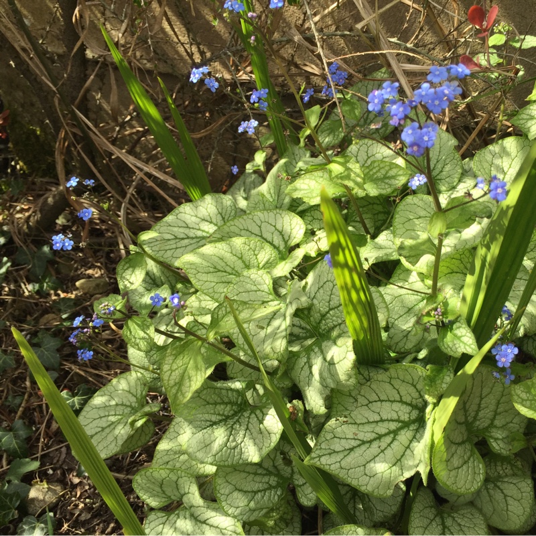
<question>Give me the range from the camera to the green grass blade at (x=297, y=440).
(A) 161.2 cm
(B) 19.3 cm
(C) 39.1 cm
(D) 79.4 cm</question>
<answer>D</answer>
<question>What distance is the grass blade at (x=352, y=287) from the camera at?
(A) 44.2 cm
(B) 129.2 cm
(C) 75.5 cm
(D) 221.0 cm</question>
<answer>C</answer>
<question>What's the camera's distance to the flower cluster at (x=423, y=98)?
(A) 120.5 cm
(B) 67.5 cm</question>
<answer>B</answer>
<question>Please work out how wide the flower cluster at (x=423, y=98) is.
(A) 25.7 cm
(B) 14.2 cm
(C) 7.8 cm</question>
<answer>C</answer>
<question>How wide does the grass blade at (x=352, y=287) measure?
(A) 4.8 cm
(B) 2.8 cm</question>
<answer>B</answer>
